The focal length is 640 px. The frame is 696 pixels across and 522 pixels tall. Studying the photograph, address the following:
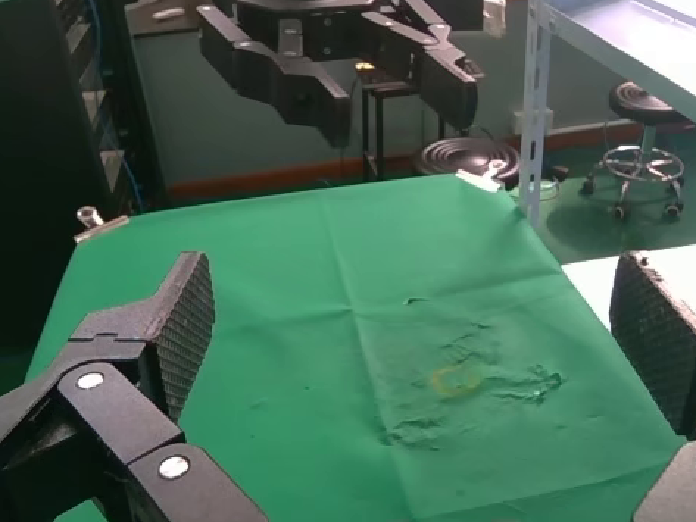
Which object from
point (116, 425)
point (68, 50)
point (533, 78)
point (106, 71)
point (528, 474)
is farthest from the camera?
point (106, 71)

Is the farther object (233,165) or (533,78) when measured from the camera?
(233,165)

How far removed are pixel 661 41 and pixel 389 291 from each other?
1.235ft

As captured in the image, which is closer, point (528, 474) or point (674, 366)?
point (674, 366)

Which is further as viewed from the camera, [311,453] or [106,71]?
[106,71]

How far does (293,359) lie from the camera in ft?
2.146

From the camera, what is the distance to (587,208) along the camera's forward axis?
238.4 cm

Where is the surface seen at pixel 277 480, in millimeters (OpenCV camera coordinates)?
(-58, 181, 541)

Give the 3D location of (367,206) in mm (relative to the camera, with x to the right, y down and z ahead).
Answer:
(27, -76, 889)

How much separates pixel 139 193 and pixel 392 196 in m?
1.686

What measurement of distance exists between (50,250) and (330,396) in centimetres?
147.4

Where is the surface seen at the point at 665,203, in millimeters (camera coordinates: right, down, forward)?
(1201, -217, 2356)

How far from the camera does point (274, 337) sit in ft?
2.243

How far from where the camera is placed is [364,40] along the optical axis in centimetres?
33.6

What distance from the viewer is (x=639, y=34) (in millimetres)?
603

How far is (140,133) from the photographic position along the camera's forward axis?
7.454ft

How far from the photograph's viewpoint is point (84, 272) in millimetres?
809

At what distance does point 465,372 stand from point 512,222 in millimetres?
281

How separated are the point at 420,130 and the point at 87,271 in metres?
1.936

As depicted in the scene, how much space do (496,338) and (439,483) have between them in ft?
0.608

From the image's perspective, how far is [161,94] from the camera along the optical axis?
236.5cm

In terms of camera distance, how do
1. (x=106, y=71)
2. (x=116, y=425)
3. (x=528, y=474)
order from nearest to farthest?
(x=116, y=425), (x=528, y=474), (x=106, y=71)

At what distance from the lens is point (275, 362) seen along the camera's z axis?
0.653m
